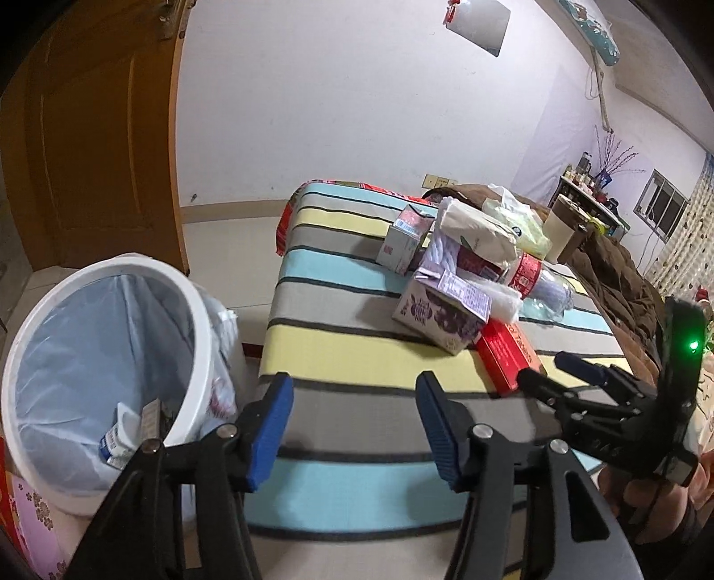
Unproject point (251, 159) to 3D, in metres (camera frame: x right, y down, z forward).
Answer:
(-0.448, -0.646, 1.030)

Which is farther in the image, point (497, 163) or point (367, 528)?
point (497, 163)

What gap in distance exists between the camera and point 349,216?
1.176 ft

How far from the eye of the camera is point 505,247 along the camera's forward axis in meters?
0.236

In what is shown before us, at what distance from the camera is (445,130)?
3.925 ft

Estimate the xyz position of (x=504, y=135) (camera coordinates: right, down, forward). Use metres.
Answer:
(0.952, -1.073, 1.285)

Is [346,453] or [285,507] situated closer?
[285,507]

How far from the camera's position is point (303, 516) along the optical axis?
0.118 metres

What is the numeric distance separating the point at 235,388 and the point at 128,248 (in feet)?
2.994

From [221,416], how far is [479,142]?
5.767 ft

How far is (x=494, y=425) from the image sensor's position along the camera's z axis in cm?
18.4

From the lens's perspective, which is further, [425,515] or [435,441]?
[425,515]

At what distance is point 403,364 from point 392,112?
128.4 centimetres

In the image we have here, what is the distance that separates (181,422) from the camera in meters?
0.128

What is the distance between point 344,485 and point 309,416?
0.163ft

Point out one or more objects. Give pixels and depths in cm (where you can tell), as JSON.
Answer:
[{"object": "brown blanket", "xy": [615, 277]}, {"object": "white bin", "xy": [111, 379]}, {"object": "small box", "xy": [120, 441]}, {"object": "red box", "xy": [509, 357], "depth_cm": 21.9}, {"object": "purple carton", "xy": [441, 316], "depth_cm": 21.3}]

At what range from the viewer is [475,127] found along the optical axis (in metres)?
1.208

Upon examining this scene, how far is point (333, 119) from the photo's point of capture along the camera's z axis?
1012mm
